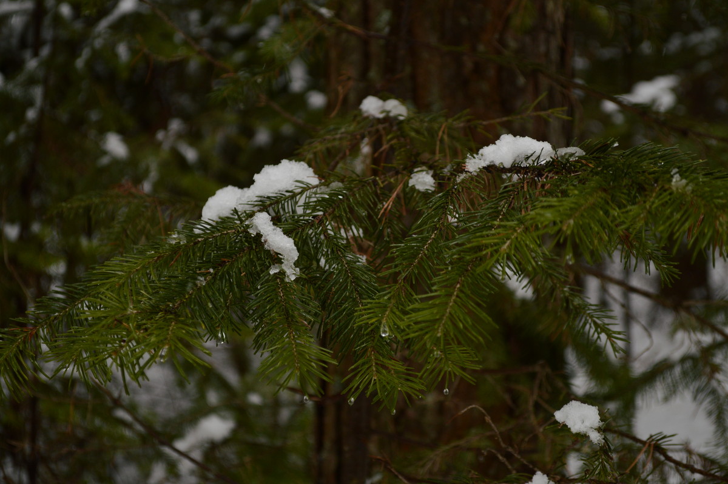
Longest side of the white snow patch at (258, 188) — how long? approximately 96 mm
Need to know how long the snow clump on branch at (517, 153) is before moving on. approximately 85 mm
